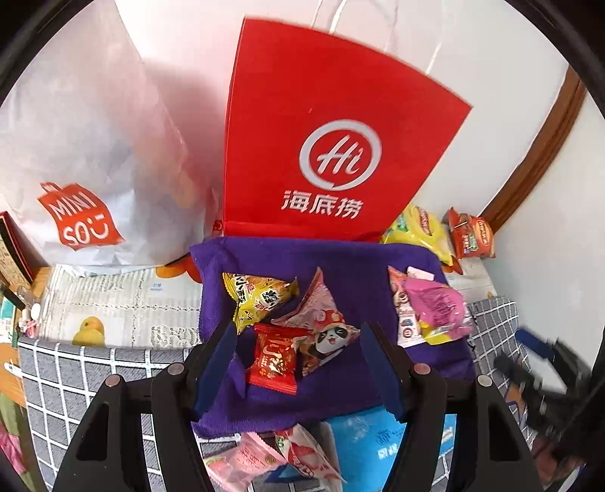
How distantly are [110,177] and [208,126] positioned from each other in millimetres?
164

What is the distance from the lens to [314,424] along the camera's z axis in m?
0.175

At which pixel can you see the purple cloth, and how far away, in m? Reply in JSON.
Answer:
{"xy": [340, 260], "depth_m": 0.317}

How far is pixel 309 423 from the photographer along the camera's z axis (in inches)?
6.80

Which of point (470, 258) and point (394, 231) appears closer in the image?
point (394, 231)

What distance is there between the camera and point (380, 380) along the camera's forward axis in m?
0.082

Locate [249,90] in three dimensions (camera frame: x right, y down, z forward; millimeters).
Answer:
(-38, -133, 141)

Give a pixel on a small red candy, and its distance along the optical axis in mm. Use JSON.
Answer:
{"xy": [273, 359], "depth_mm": 205}

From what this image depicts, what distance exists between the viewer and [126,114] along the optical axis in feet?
0.346

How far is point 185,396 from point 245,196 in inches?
8.30

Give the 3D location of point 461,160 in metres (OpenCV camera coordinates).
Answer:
(0.333, -0.210, 0.357)

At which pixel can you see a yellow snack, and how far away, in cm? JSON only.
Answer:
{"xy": [257, 295], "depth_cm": 22.1}

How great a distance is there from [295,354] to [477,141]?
1.650 ft

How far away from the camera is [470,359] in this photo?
24.5 cm

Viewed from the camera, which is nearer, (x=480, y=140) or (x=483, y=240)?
(x=480, y=140)

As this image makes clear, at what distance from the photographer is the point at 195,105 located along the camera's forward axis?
0.707 feet

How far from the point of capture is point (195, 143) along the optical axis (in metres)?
0.258

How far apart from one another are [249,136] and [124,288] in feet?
0.750

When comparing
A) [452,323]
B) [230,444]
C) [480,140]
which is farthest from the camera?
[480,140]

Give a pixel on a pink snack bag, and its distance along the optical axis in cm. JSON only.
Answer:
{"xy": [249, 458], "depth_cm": 15.1}

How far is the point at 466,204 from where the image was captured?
47.8cm

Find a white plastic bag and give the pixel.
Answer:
(82, 159)

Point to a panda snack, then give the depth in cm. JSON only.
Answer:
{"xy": [324, 329], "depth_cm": 22.1}
